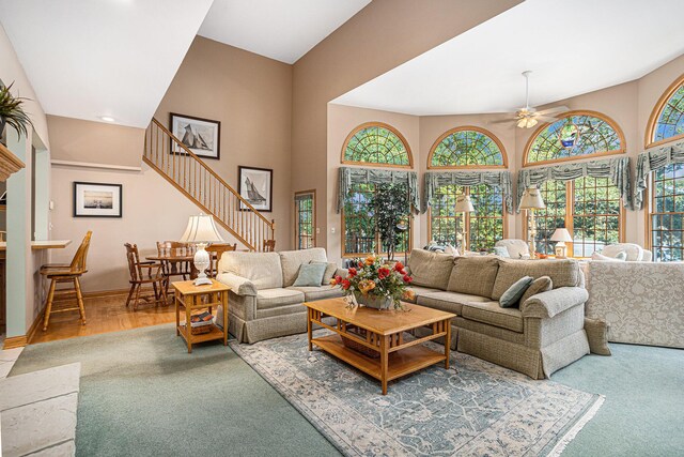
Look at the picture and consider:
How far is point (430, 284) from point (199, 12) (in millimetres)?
3579

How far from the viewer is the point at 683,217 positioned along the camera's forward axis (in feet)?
18.7

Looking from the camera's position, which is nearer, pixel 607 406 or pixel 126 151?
pixel 607 406

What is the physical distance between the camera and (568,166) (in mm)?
7207

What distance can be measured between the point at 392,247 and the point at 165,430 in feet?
18.8

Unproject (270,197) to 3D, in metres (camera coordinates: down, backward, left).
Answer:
(-0.74, -8.38, 1.69)

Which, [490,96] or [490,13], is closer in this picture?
[490,13]

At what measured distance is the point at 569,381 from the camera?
2795 mm

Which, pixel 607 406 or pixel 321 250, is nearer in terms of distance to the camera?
pixel 607 406

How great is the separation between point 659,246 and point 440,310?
5.20 m

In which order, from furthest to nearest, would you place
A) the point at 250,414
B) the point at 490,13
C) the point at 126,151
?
the point at 126,151 → the point at 490,13 → the point at 250,414

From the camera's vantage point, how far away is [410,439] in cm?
203

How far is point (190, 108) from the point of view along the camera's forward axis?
24.6 ft

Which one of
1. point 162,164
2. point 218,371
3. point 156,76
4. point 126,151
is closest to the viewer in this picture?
point 218,371

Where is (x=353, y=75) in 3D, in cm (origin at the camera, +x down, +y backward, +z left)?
(-288, -664, -21)

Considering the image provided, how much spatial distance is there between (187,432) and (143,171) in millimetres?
5320

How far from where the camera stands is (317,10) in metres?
6.68

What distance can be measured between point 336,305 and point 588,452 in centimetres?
202

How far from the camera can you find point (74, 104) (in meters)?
4.40

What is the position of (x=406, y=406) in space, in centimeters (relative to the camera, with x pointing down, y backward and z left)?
(120, -238, -44)

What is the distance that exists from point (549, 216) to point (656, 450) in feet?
21.5

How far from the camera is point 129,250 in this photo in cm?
511

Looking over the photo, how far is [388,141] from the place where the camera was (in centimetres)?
796
